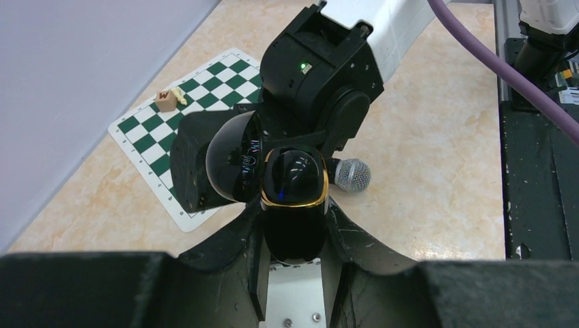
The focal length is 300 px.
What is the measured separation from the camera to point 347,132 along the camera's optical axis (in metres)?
0.214

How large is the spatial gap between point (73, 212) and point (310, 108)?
1.641ft

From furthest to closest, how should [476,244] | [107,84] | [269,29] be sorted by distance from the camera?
[269,29] → [107,84] → [476,244]

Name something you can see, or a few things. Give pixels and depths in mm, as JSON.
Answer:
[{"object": "charging case", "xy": [295, 179], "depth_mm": 93}]

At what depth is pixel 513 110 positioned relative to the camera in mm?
493

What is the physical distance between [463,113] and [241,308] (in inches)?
21.52

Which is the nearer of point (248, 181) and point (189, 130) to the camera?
point (248, 181)

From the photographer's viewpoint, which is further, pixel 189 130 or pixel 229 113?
pixel 229 113

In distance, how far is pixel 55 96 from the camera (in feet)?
1.699

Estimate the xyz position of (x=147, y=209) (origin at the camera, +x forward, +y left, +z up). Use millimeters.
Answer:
(478, 238, -74)

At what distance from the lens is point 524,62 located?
0.505 m

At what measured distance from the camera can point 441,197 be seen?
0.425 meters

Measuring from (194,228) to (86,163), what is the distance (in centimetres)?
28.3

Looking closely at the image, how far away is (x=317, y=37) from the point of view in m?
0.207

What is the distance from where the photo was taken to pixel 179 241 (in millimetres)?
438

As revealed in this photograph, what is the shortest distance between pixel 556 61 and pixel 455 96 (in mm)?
153

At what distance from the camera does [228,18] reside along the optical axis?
31.26 inches

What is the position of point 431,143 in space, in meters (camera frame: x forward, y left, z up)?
(0.480, -0.225, 0.034)
